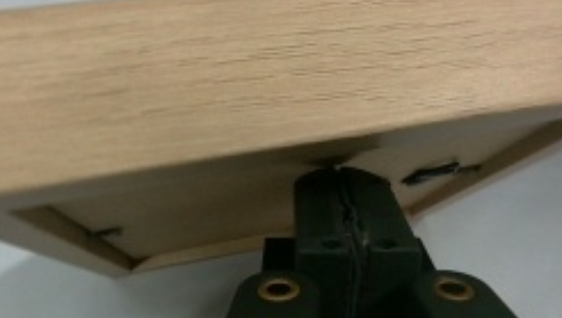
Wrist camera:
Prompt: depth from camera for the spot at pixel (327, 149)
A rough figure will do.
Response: 8 centimetres

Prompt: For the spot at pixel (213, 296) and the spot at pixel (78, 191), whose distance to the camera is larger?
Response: the spot at pixel (213, 296)

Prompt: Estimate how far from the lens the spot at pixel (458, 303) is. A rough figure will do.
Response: 7 centimetres

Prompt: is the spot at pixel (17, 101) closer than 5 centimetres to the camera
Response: no

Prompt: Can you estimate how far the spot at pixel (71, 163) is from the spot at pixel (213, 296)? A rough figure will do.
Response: 10 centimetres

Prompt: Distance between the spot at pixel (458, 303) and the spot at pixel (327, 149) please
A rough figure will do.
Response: 3 centimetres

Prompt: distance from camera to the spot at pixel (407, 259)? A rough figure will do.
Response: 7 centimetres

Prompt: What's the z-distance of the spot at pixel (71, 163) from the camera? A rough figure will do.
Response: 8 centimetres

